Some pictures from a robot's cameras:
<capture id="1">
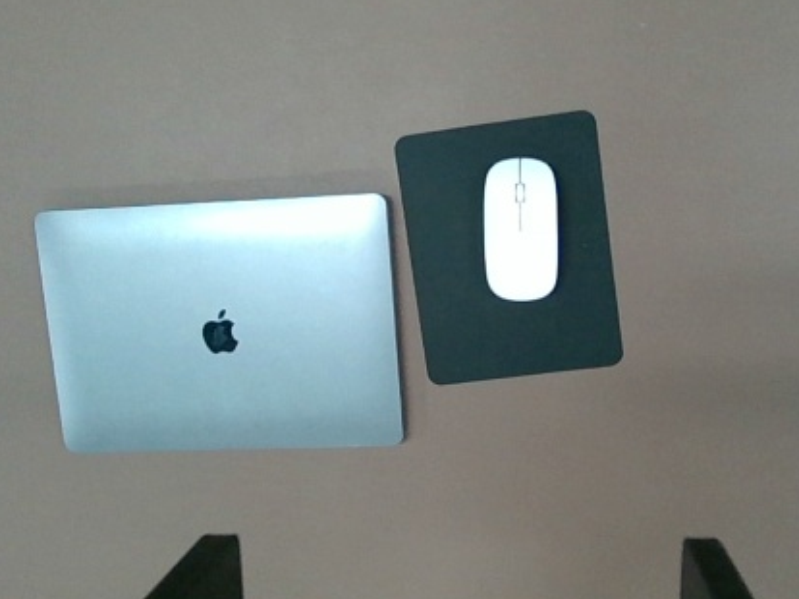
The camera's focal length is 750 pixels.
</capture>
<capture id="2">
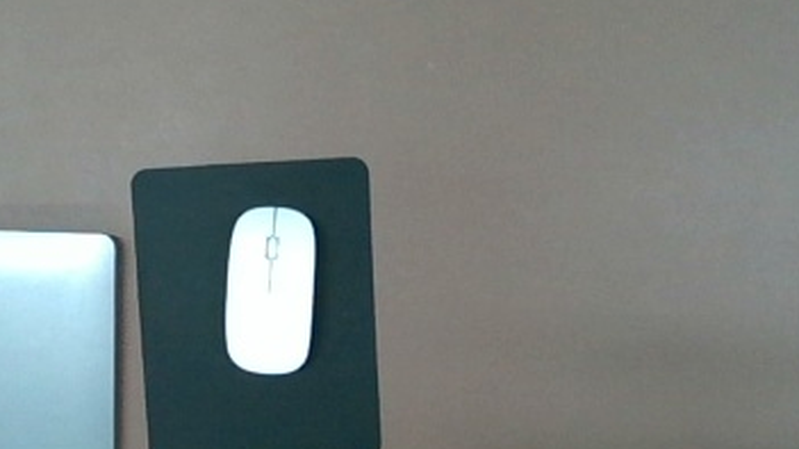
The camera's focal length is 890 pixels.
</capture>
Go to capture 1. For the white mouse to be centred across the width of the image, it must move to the left.
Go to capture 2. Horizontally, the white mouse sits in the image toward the left.
